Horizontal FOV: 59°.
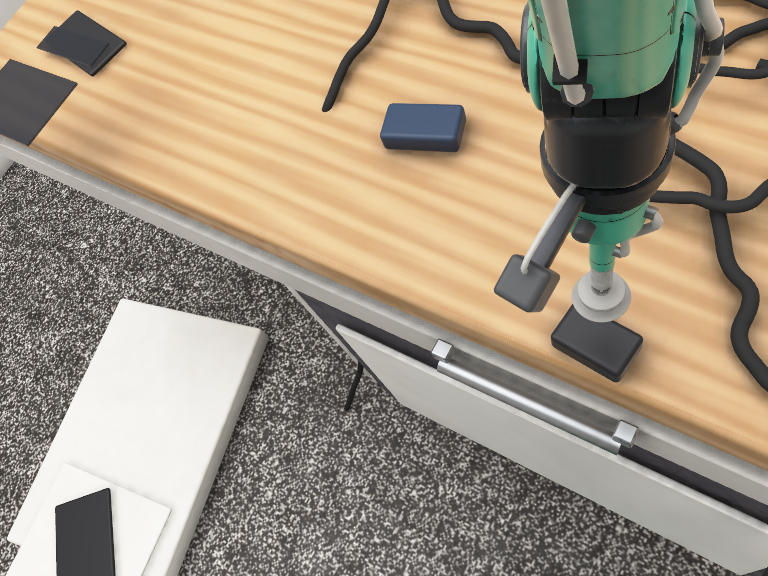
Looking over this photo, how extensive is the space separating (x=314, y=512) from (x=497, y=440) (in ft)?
1.595

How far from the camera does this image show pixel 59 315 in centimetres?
176.1

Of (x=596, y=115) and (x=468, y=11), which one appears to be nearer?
(x=596, y=115)

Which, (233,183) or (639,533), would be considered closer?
(233,183)

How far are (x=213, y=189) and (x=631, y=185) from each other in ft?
1.959

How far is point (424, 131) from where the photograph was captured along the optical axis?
754mm

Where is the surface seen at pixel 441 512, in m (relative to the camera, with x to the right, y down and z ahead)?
(0.109, 0.427, 1.305)

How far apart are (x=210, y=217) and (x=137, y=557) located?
86.1 cm

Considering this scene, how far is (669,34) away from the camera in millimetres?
235

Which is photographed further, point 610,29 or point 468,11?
point 468,11

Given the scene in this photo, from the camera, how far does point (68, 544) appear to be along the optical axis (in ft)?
4.595

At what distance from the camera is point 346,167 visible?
0.797 m

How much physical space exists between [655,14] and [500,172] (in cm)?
53.6

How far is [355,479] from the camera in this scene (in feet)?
4.514

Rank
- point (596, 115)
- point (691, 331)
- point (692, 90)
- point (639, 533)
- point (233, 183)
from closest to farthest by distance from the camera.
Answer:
1. point (596, 115)
2. point (692, 90)
3. point (691, 331)
4. point (233, 183)
5. point (639, 533)

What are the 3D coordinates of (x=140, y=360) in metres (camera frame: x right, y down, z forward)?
(-0.557, 0.166, 1.568)

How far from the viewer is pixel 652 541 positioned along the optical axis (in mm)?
1192

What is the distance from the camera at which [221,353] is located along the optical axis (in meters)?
1.519

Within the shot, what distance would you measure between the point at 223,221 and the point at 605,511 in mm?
865

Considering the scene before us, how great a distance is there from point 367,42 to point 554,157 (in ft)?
1.864

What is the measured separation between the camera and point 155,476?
1.434m

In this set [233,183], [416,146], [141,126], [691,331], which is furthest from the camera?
[141,126]

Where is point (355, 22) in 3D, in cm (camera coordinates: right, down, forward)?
(-3.7, -34.7, 89.5)
